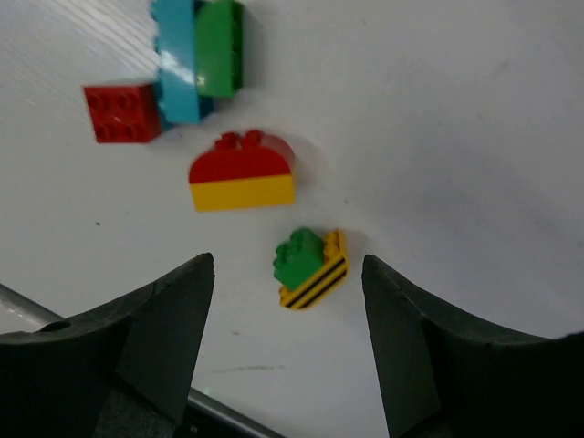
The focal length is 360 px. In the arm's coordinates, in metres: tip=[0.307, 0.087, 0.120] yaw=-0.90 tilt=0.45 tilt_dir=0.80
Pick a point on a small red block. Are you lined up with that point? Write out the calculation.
Small red block: pixel (122, 113)
Where the gripper would land: (303, 180)
Offset right in the image ≈ -0.097 m
Offset up in the image ≈ 0.049 m
Image right, in the arm's axes = (cos(yaw), sin(yaw)) = (cos(-0.90), sin(-0.90)) = (0.622, -0.783)
Image up, in the arm's axes = (-sin(yaw), cos(yaw)) = (0.783, 0.622)
Move = offset right × image right + offset up × image up = -0.097 × (0.622, -0.783) + 0.049 × (0.783, 0.622) = (-0.022, 0.106) m
Goal = tip + move = (0.307, 0.087) + (-0.022, 0.106) = (0.285, 0.193) m
Distance to move = √((-0.022)² + 0.106²) = 0.108 m
Lined up (within 0.02 m)? 0.108 ≥ 0.02, so no
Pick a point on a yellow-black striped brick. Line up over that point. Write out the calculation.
Yellow-black striped brick: pixel (319, 285)
Where the gripper would land: (303, 180)
Offset right in the image ≈ 0.015 m
Offset up in the image ≈ -0.065 m
Image right, in the arm's axes = (cos(yaw), sin(yaw)) = (cos(-0.90), sin(-0.90)) = (0.622, -0.783)
Image up, in the arm's axes = (-sin(yaw), cos(yaw)) = (0.783, 0.622)
Move = offset right × image right + offset up × image up = 0.015 × (0.622, -0.783) + (-0.065) × (0.783, 0.622) = (-0.042, -0.052) m
Goal = tip + move = (0.307, 0.087) + (-0.042, -0.052) = (0.265, 0.035) m
Distance to move = √((-0.042)² + (-0.052)²) = 0.067 m
Lined up before moving (within 0.02 m)? 0.067 ≥ 0.02, so no
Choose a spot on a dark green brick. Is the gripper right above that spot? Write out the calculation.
Dark green brick: pixel (219, 46)
Where the gripper would land: (303, 180)
Offset right in the image ≈ -0.040 m
Offset up in the image ≈ 0.083 m
Image right, in the arm's axes = (cos(yaw), sin(yaw)) = (cos(-0.90), sin(-0.90)) = (0.622, -0.783)
Image up, in the arm's axes = (-sin(yaw), cos(yaw)) = (0.783, 0.622)
Move = offset right × image right + offset up × image up = -0.040 × (0.622, -0.783) + 0.083 × (0.783, 0.622) = (0.040, 0.083) m
Goal = tip + move = (0.307, 0.087) + (0.040, 0.083) = (0.347, 0.170) m
Distance to move = √(0.040² + 0.083²) = 0.092 m
Lined up (within 0.02 m)? 0.092 ≥ 0.02, so no
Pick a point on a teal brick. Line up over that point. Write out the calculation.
Teal brick: pixel (174, 64)
Where the gripper would land: (303, 180)
Offset right in the image ≈ -0.063 m
Offset up in the image ≈ 0.075 m
Image right, in the arm's axes = (cos(yaw), sin(yaw)) = (cos(-0.90), sin(-0.90)) = (0.622, -0.783)
Image up, in the arm's axes = (-sin(yaw), cos(yaw)) = (0.783, 0.622)
Move = offset right × image right + offset up × image up = -0.063 × (0.622, -0.783) + 0.075 × (0.783, 0.622) = (0.020, 0.096) m
Goal = tip + move = (0.307, 0.087) + (0.020, 0.096) = (0.327, 0.183) m
Distance to move = √(0.020² + 0.096²) = 0.098 m
Lined up before moving (within 0.02 m)? 0.098 ≥ 0.02, so no
